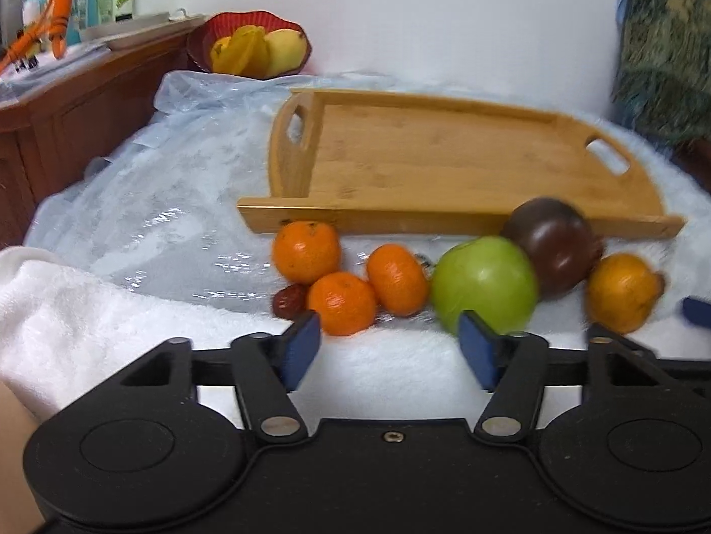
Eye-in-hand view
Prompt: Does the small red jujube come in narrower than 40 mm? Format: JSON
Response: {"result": true}

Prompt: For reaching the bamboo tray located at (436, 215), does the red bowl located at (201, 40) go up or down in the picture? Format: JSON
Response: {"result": "down"}

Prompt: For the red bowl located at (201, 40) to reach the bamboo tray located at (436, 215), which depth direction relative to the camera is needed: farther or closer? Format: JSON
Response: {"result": "closer"}

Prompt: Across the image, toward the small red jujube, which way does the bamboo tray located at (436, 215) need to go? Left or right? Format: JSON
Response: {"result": "left"}

